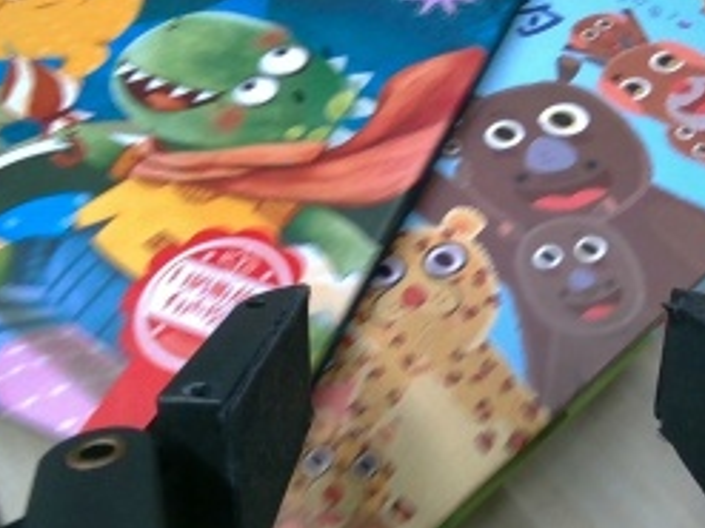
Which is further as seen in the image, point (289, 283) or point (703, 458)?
point (289, 283)

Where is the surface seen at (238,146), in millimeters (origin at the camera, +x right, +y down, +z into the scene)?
(-27, -29, 158)

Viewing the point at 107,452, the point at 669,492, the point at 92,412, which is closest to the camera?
the point at 107,452

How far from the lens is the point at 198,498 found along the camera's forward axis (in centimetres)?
6.9

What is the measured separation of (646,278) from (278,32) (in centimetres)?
12.1

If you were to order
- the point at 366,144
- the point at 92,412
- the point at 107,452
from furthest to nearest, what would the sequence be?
the point at 366,144
the point at 92,412
the point at 107,452

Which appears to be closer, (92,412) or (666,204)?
(92,412)

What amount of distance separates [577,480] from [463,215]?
2.58 inches

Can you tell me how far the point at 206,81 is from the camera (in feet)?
0.566

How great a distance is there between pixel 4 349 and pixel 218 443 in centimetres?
7.0

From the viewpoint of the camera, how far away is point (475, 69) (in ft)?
0.532

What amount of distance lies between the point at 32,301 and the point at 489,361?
0.290 feet

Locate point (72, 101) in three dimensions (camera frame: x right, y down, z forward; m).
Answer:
(-0.073, -0.043, 0.175)

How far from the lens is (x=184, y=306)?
0.389ft

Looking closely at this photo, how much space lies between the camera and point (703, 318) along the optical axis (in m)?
0.079

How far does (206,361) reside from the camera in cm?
7.5

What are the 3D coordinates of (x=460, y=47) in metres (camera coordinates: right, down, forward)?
(0.030, -0.059, 0.167)

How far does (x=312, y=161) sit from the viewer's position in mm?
152

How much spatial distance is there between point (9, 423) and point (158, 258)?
0.247 ft

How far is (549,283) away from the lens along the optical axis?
12.7 cm

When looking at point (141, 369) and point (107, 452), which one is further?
point (141, 369)

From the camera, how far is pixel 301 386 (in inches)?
3.55

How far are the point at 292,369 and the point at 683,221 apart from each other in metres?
0.096
